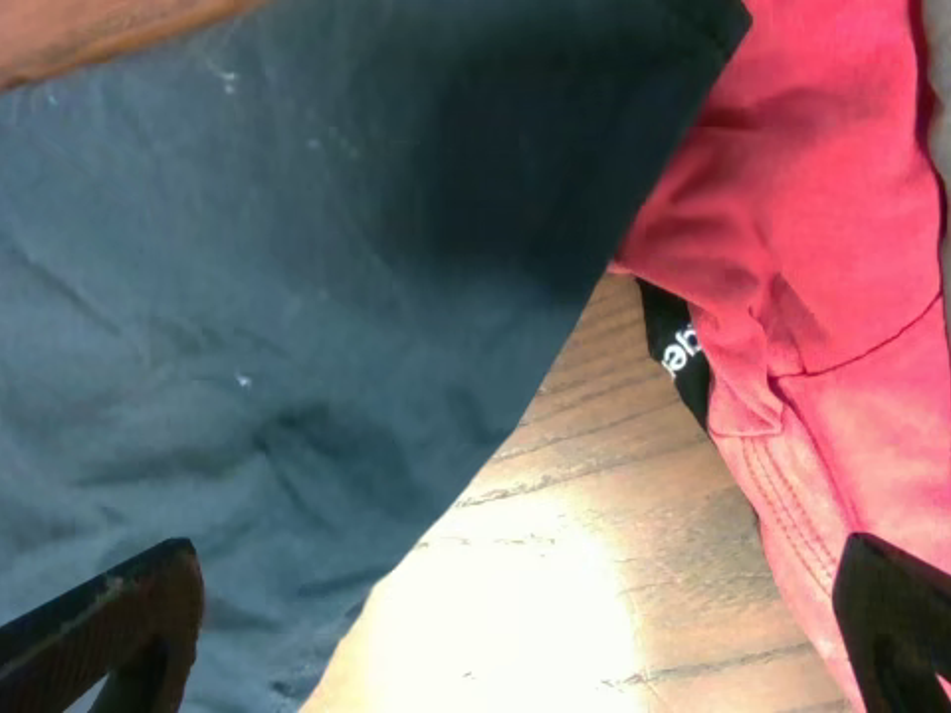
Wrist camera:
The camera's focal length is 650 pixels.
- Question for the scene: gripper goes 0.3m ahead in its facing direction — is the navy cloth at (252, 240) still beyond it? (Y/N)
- N
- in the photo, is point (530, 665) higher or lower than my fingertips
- Lower
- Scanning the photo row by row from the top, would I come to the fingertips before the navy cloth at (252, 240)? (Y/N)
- N
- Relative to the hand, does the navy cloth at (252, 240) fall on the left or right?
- Left
